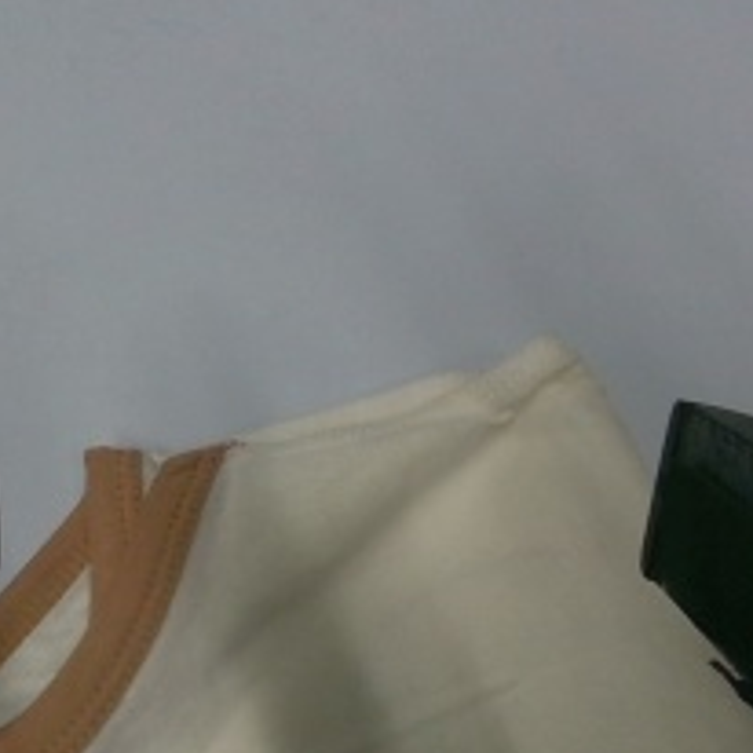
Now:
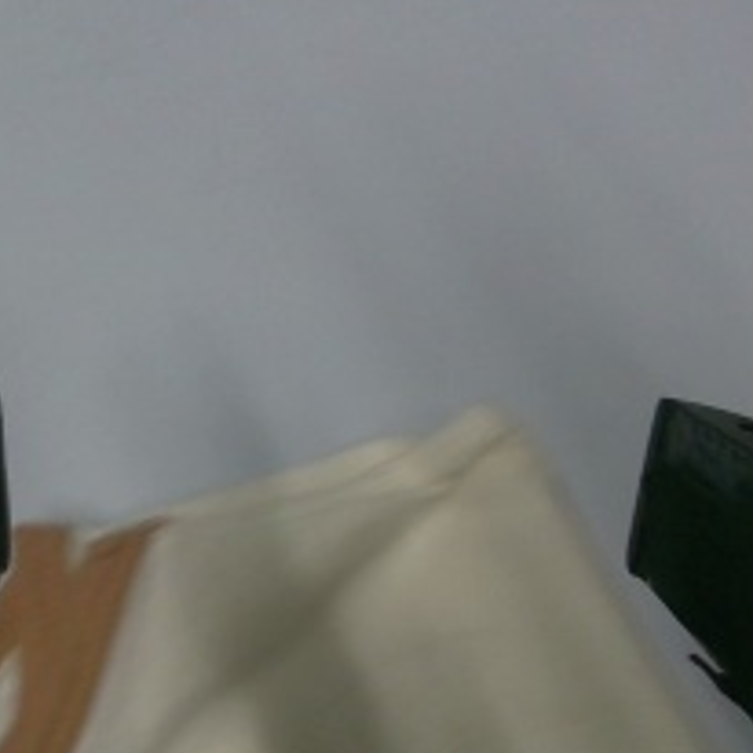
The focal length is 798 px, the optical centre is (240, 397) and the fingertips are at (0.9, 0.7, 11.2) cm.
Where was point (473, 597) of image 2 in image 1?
[533, 518]
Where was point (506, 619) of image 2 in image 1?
[566, 540]
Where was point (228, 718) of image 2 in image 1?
[292, 631]
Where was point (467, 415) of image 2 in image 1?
[528, 348]
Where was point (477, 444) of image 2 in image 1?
[538, 376]
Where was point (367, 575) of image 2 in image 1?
[430, 498]
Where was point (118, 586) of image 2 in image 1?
[191, 504]
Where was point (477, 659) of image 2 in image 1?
[537, 578]
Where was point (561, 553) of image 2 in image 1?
[620, 478]
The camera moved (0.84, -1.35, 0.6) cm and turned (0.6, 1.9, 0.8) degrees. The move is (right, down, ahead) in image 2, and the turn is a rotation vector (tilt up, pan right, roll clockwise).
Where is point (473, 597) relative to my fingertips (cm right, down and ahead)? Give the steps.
Match in image 1: (533, 518)
Lens distortion: small
Without the rotation = (533, 518) rotated by (-0.6, -1.9, -0.8) degrees = (505, 521)
Disparity in y = 521 − 597 = -76 px
Pixels from centre = 521 − 397 = 124 px
Depth = (focal length × move down − pixels from centre × move ahead) / disparity = (798 × (-1.35) − 124 × 0.6) / (-76) = (-1077.3 − 74.4) / (-76) = -1151.7 / (-76) = 15.2 cm
Right of the camera = (x − centre x) × depth / focal length = (473 − 240) × 15.2 / 798 = 4.4 cm
Down from the camera = (y − centre y) × depth / focal length = (597 − 397) × 15.2 / 798 = 3.8 cm
From the fingertips = (right, down, depth) − fingertips = (4.4, 3.8, 15.2) − (0.9, 0.7, 11.2) = (3.5, 3.1, 4.0) cm
If I closed now, would that point be between the fingertips? no
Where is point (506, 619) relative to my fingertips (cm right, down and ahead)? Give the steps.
Match in image 1: (566, 540)
Lens distortion: small
Without the rotation = (566, 540) rotated by (-0.6, -1.9, -0.8) degrees = (538, 542)
Disparity in y = 542 − 619 = -77 px
Pixels from centre = 542 − 397 = 145 px
Depth = (focal length × move down − pixels from centre × move ahead) / disparity = (798 × (-1.35) − 145 × 0.6) / (-77) = (-1077.3 − 87) / (-77) = -1164.3 / (-77) = 15.1 cm
Right of the camera = (x − centre x) × depth / focal length = (506 − 240) × 15.1 / 798 = 5.0 cm
Down from the camera = (y − centre y) × depth / focal length = (619 − 397) × 15.1 / 798 = 4.2 cm
From the fingertips = (right, down, depth) − fingertips = (5.0, 4.2, 15.1) − (0.9, 0.7, 11.2) = (4.1, 3.5, 3.9) cm
If I closed now, would that point be between the fingertips? no
